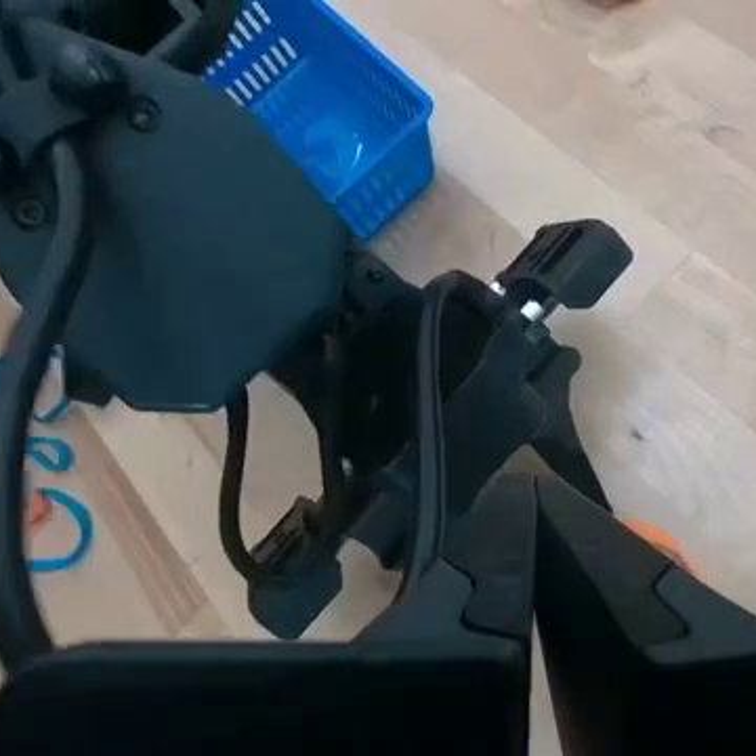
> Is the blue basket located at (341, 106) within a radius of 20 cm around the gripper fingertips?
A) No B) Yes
A
